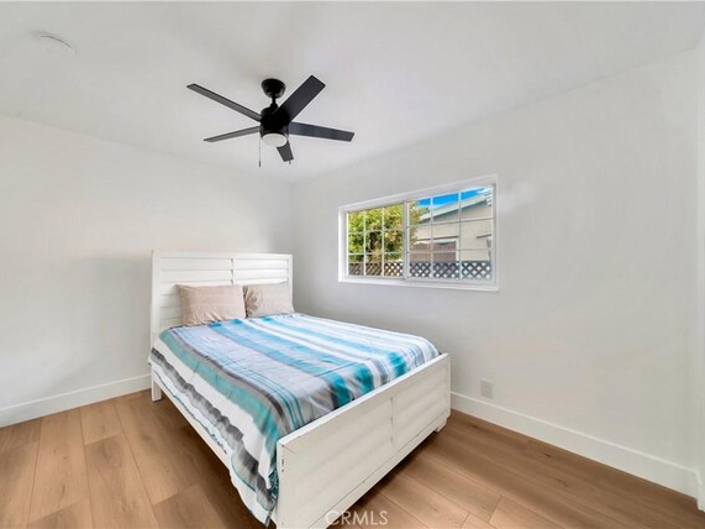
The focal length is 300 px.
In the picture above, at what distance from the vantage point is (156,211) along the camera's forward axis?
2957mm

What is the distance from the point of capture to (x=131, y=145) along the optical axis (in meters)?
2.78

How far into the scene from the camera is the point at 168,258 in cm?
275

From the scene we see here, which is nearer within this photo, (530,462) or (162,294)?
(530,462)

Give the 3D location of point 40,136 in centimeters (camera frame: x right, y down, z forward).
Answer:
(-258, -105, 232)

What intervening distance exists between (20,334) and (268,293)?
1999 mm

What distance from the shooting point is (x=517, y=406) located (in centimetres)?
227

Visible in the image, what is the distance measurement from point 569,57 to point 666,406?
6.66 feet

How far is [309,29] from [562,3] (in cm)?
115

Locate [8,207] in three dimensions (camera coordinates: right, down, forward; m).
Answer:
(-2.70, -0.45, 2.19)

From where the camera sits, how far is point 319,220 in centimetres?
388

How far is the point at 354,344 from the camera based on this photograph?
85.1 inches

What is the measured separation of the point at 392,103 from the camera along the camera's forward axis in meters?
2.16

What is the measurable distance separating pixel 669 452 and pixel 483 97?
240cm

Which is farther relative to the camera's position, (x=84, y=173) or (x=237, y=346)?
(x=84, y=173)

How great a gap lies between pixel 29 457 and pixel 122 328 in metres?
1.15

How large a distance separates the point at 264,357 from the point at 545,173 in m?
2.29

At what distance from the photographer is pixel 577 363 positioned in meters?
2.04

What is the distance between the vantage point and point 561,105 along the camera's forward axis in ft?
6.88

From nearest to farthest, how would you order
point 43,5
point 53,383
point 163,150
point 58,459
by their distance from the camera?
point 43,5
point 58,459
point 53,383
point 163,150

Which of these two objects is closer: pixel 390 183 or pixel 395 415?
pixel 395 415

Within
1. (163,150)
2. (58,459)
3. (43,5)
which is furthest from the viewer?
(163,150)

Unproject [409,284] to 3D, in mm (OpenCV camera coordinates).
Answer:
(538, 198, 2915)
